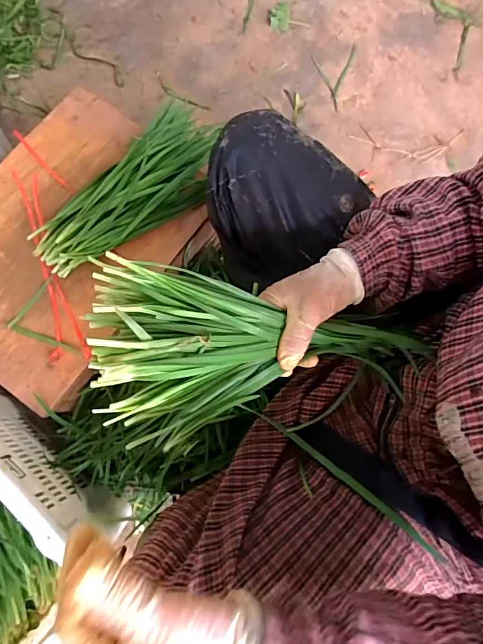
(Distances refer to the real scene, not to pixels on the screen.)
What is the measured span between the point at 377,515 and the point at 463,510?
0.278 ft

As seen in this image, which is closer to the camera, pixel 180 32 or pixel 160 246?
pixel 160 246

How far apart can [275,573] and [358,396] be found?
0.206m

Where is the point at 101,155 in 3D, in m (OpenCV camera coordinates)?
(-0.227, -0.271, 0.661)

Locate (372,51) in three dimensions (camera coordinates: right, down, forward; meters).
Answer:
(0.321, -0.661, 0.994)

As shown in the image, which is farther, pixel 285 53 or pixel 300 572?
pixel 285 53

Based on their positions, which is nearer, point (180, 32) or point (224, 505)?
point (224, 505)

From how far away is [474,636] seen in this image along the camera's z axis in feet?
0.950

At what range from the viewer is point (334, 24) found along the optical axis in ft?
3.283

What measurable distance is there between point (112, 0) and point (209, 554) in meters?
1.220

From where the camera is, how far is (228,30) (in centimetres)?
100.5

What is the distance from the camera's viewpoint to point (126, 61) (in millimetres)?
991

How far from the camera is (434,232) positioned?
39.9cm

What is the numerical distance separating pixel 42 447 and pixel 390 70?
1.123m

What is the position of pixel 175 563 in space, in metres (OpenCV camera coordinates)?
(-0.065, 0.240, 0.403)

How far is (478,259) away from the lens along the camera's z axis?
41.4 centimetres

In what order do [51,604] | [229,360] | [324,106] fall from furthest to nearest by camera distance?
1. [324,106]
2. [51,604]
3. [229,360]

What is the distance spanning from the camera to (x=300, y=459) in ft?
1.667

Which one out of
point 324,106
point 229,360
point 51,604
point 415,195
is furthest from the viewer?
point 324,106

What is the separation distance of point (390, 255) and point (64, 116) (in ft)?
1.923

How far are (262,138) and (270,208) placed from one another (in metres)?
0.077

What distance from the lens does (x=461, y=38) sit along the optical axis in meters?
1.008

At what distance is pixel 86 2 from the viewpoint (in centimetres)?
100.6
